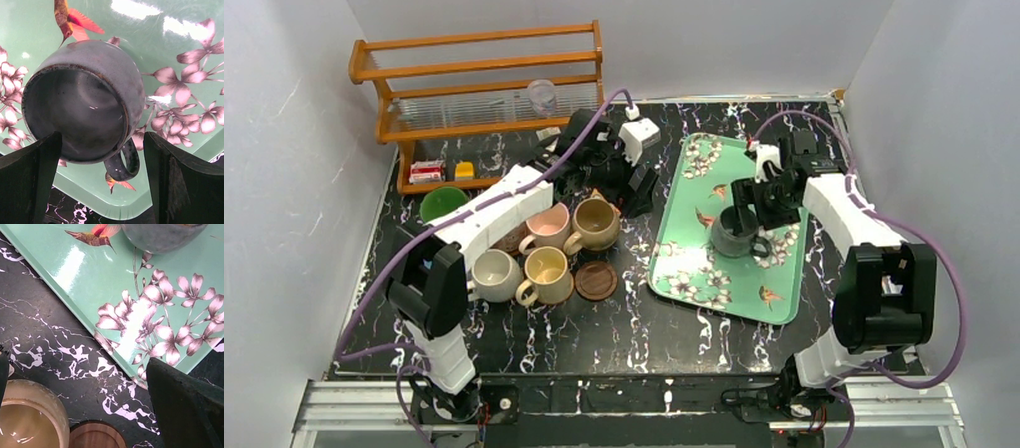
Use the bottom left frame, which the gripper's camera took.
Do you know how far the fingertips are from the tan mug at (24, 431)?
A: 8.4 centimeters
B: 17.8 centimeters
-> B
